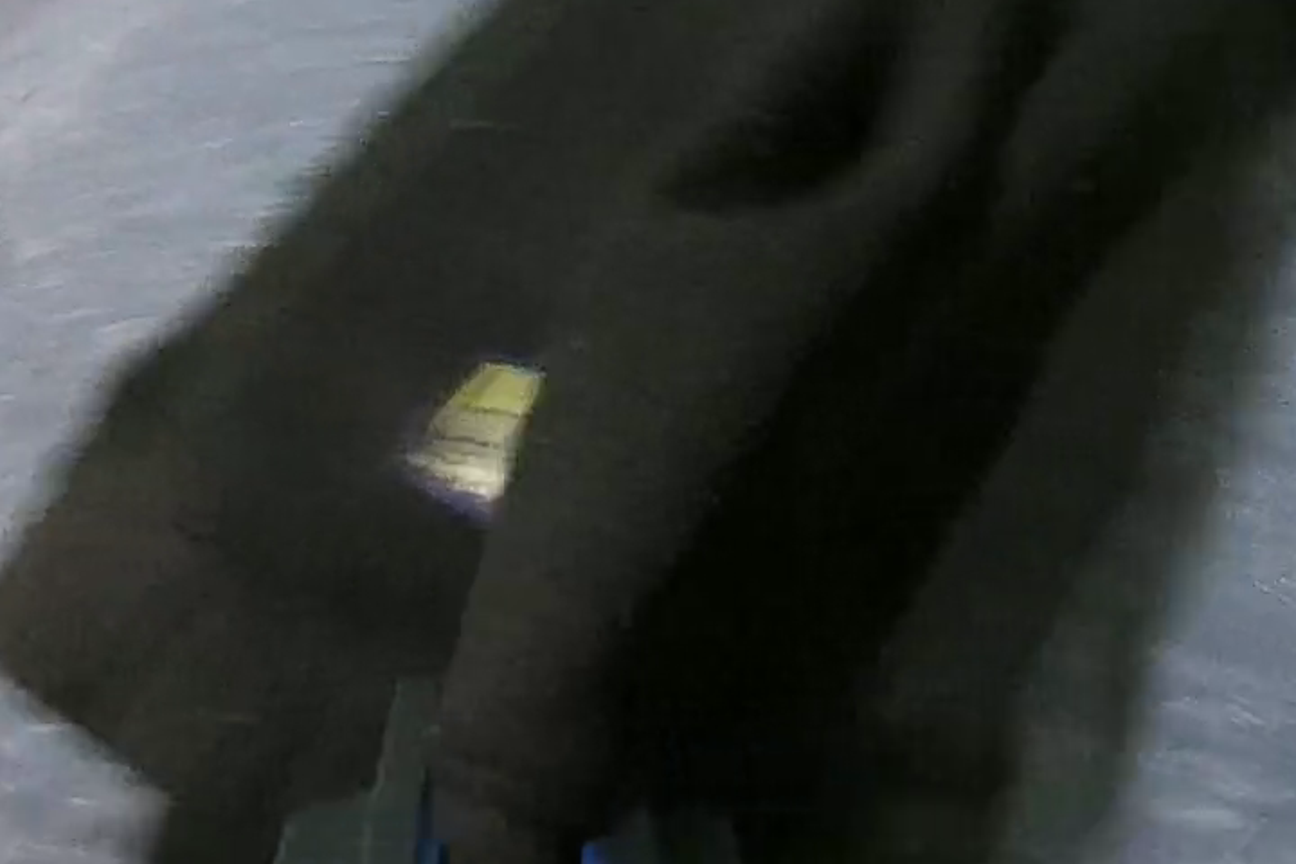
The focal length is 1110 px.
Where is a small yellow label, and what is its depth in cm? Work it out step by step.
Position in the image: (468, 443)
Endpoints: (443, 495), (512, 365)
Size in pixels = √((512 - 443)² + (495 - 365)²) = 147 px
Physical size ≈ 2.4 cm
Depth = focal length · physical size / size in pixels = 1110 · 2.4 / 147 = 18.1 cm
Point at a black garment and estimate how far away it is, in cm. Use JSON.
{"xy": [899, 6], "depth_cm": 16.6}
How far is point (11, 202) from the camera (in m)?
0.495
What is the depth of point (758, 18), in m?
0.180
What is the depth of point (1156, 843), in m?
0.130
